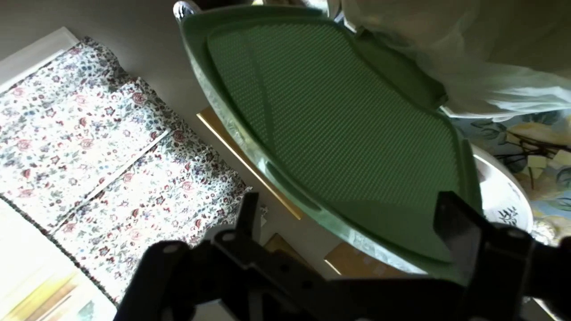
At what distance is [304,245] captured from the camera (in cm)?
144.7

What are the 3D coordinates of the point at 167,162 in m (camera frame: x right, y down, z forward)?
(-0.533, 0.000, 1.452)

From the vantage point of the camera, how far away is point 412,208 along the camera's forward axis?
0.821ft

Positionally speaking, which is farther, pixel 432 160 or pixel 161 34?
pixel 161 34

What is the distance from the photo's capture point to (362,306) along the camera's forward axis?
0.079 meters

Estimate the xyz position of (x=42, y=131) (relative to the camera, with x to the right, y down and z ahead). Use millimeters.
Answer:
(-978, -127, 1310)

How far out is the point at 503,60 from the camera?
0.931 feet

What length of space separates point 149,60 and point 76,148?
499 millimetres

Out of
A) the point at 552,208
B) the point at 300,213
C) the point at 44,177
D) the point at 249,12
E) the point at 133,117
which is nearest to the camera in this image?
the point at 249,12

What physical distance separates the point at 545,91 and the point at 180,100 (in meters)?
1.464

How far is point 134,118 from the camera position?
4.733 feet

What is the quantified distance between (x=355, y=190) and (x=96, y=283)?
1362 millimetres

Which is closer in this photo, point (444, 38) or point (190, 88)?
point (444, 38)

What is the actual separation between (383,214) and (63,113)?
59.43 inches

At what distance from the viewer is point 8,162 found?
1.251 metres

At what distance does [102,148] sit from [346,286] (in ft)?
4.956

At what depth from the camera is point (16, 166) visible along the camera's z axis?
4.120ft

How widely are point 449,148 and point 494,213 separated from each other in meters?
0.506

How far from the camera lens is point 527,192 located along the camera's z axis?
0.607 meters

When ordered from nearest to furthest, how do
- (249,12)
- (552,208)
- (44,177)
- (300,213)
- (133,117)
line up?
(249,12) → (552,208) → (300,213) → (44,177) → (133,117)

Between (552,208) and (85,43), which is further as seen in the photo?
(85,43)

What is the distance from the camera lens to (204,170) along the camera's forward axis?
1.492 metres

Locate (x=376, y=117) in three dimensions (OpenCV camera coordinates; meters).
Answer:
(0.081, -0.042, 0.297)
